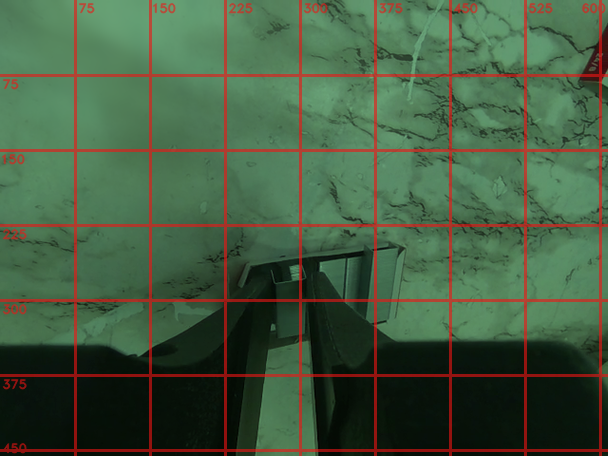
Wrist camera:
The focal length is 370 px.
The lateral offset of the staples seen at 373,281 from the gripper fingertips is 1.5 in right.
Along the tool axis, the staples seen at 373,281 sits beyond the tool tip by 0.3 in.
